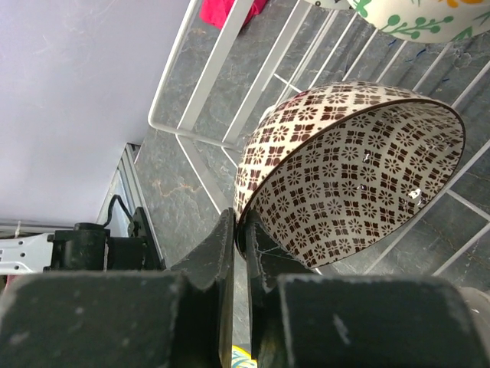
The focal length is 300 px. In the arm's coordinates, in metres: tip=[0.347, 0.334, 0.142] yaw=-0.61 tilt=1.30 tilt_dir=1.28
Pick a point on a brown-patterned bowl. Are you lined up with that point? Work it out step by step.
Brown-patterned bowl: at (341, 164)
Spot straight below the gripper: (293, 225)
Offset right in the picture ≈ 0.025 m
Offset up in the picture ≈ 0.036 m
Picture right, in the arm's axes = (cos(yaw), sin(yaw)) = (cos(-0.61), sin(-0.61)) = (0.820, -0.573)
Picture up, in the arm's axes = (-sin(yaw), cos(yaw)) = (0.573, 0.820)
Move = offset right × picture right + offset up × picture up = 0.025 × (0.820, -0.573) + 0.036 × (0.573, 0.820) = (0.041, 0.015) m
Goal = tip + move = (0.347, 0.334) + (0.041, 0.015) = (0.388, 0.349) m
Length of the move = √(0.041² + 0.015²) = 0.044 m
Lined up (within 0.02 m)? 0.044 ≥ 0.02, so no
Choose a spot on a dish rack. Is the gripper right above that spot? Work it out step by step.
Dish rack: at (184, 134)
Spot straight below the gripper: (293, 225)
Offset right in the picture ≈ -0.114 m
Offset up in the picture ≈ 0.095 m
Picture right, in the arm's axes = (cos(yaw), sin(yaw)) = (cos(-0.61), sin(-0.61)) = (0.820, -0.573)
Picture up, in the arm's axes = (-sin(yaw), cos(yaw)) = (0.573, 0.820)
Move = offset right × picture right + offset up × picture up = -0.114 × (0.820, -0.573) + 0.095 × (0.573, 0.820) = (-0.039, 0.143) m
Goal = tip + move = (0.347, 0.334) + (-0.039, 0.143) = (0.308, 0.477) m
Length of the move = √((-0.039)² + 0.143²) = 0.148 m
Lined up (within 0.02 m)? 0.148 ≥ 0.02, so no
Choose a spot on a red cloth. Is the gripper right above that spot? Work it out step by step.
Red cloth: at (217, 13)
Spot straight below the gripper: (293, 225)
Offset right in the picture ≈ -0.188 m
Offset up in the picture ≈ 0.348 m
Picture right, in the arm's axes = (cos(yaw), sin(yaw)) = (cos(-0.61), sin(-0.61)) = (0.820, -0.573)
Picture up, in the arm's axes = (-sin(yaw), cos(yaw)) = (0.573, 0.820)
Move = offset right × picture right + offset up × picture up = -0.188 × (0.820, -0.573) + 0.348 × (0.573, 0.820) = (0.045, 0.393) m
Goal = tip + move = (0.347, 0.334) + (0.045, 0.393) = (0.392, 0.727) m
Length of the move = √(0.045² + 0.393²) = 0.396 m
Lined up (within 0.02 m)? 0.396 ≥ 0.02, so no
